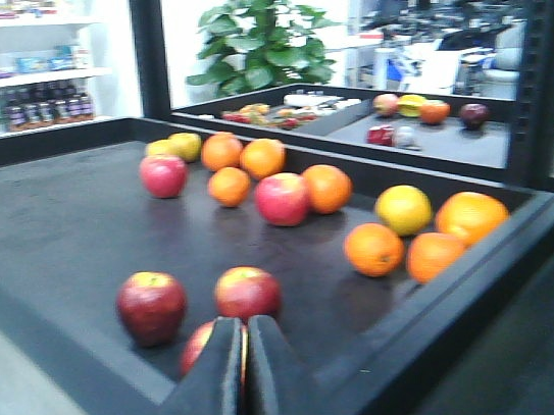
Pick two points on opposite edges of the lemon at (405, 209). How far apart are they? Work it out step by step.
Real span ≈ 8.5 cm
Edge pixels: (385, 189), (423, 227)
Span in the image = √((423 - 385)² + (227 - 189)²) = 54 px
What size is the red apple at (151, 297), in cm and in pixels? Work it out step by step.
Real span ≈ 8.3 cm
Edge pixels: (151, 271), (151, 346)
Span in the image = 346 - 271 = 75 px
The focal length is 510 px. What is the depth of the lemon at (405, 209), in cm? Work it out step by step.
Depth = focal length × real span / span in the image = 510 × 8.5 / 54 = 80.3 cm
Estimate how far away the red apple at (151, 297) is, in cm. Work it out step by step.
Depth = focal length × real span / span in the image = 510 × 8.3 / 75 = 56.4 cm
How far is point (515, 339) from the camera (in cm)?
57.6
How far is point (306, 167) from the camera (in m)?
1.13
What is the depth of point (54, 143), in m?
1.40
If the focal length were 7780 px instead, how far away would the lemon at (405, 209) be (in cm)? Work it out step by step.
Depth = focal length × real span / span in the image = 7780 × 8.5 / 54 = 1224.6 cm
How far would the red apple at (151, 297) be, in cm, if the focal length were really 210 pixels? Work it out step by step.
Depth = focal length × real span / span in the image = 210 × 8.3 / 75 = 23.2 cm
